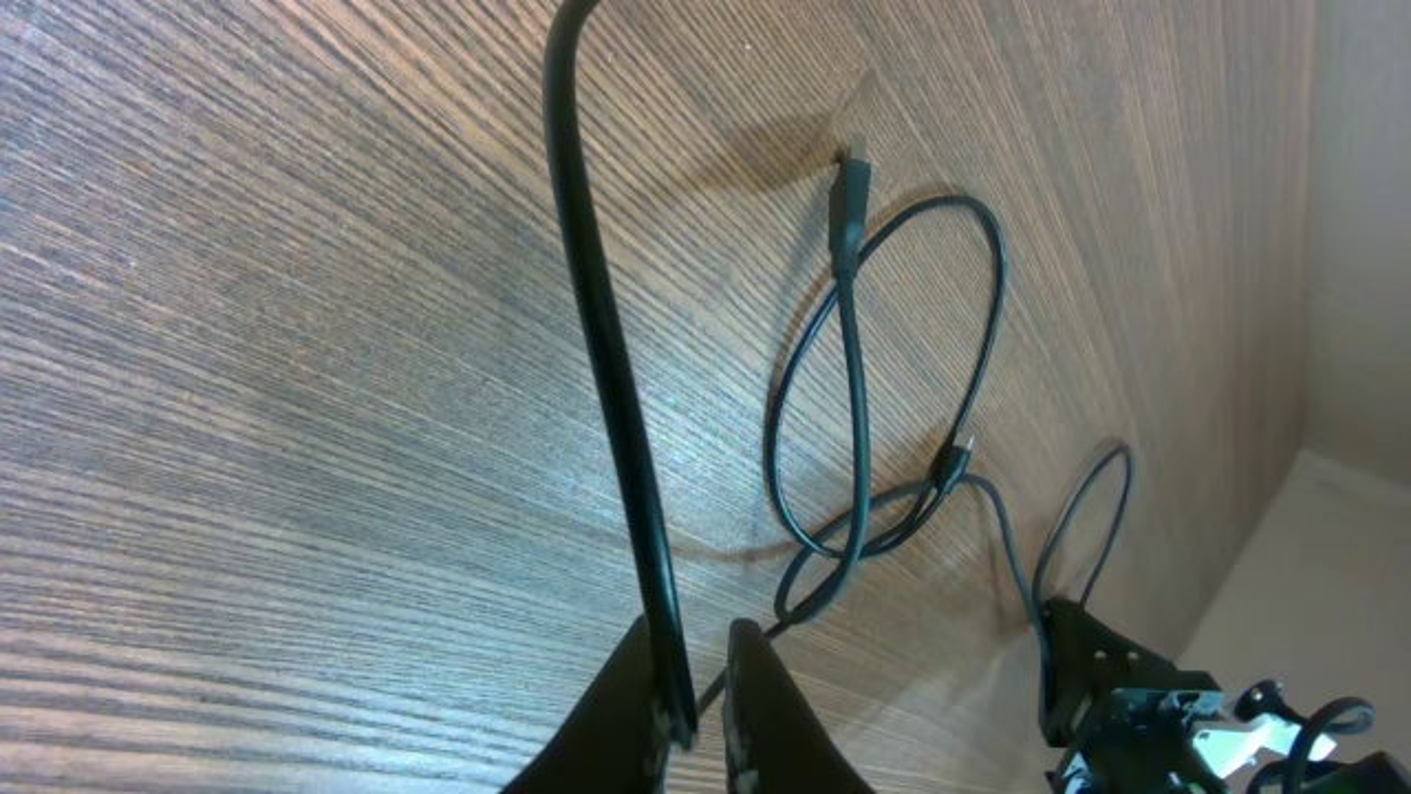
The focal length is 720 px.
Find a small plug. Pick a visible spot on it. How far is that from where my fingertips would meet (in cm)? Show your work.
Where the fingertips would meet: pixel (700, 652), depth ~ 9.5 cm
Small plug: pixel (854, 168), depth ~ 22.1 cm
Forward = object depth - fingertip depth = 22.1 - 9.5 = 12.6 cm
Right of the fingertips ~ 4.6 cm
Down from the fingertips ~ -10.5 cm
Distance = sqrt(forward**2 + right**2 + down**2) = sqrt(12.6**2 + 4.6**2 + (-10.5)**2) = 17.0 cm
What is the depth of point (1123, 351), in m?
0.411
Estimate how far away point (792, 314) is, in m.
0.229
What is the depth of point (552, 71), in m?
0.148
